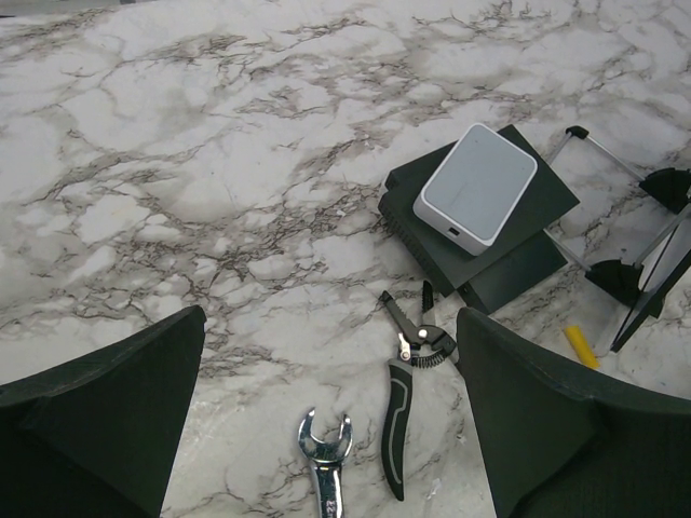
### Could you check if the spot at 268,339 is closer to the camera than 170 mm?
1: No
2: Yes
1: No

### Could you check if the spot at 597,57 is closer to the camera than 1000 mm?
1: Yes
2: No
1: Yes

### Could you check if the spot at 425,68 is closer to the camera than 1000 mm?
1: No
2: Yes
2: Yes

